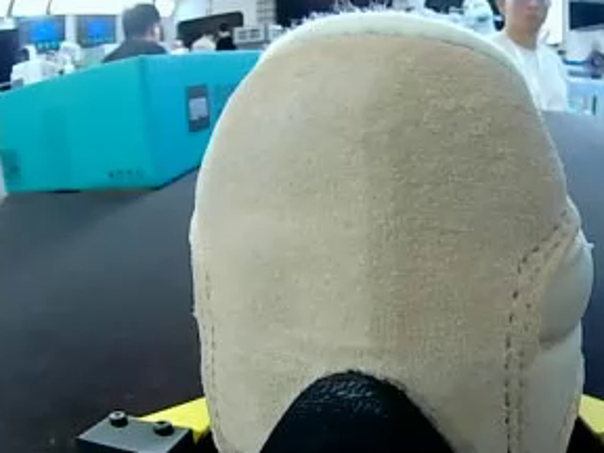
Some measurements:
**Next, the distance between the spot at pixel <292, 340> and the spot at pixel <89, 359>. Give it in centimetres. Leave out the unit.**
17.0

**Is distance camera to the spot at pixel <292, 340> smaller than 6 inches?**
yep

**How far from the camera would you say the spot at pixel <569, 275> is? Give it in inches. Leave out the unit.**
2.4

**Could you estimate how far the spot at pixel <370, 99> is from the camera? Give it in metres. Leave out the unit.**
0.060

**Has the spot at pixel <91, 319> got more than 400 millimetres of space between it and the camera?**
nope

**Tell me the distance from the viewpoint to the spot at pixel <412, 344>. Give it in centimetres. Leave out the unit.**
6.0

